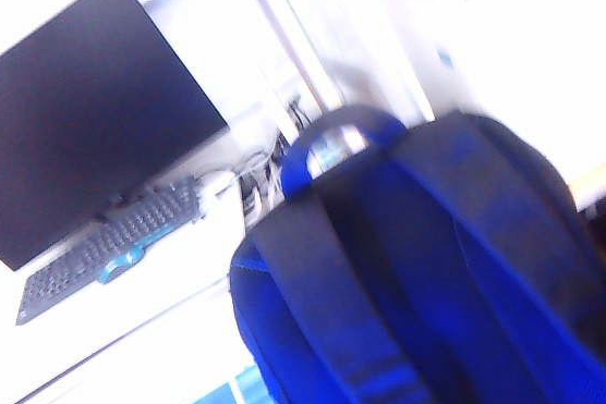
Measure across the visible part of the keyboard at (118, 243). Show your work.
Physical size ≈ 41.1 cm
Opposite edges: (18, 313), (199, 187)
Size in pixels = √((199 − 18)² + (313 − 187)²) = 221 px
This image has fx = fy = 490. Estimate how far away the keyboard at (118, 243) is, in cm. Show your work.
Distance from the camera = focal length × physical size ÷ size in pixels = 490 × 41.1 ÷ 221 = 91.1 cm
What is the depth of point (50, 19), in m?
0.795
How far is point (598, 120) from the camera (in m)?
0.562
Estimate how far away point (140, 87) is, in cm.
86.6
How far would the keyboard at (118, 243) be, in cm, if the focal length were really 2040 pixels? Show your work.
Distance from the camera = focal length × physical size ÷ size in pixels = 2040 × 41.1 ÷ 221 = 379.4 cm
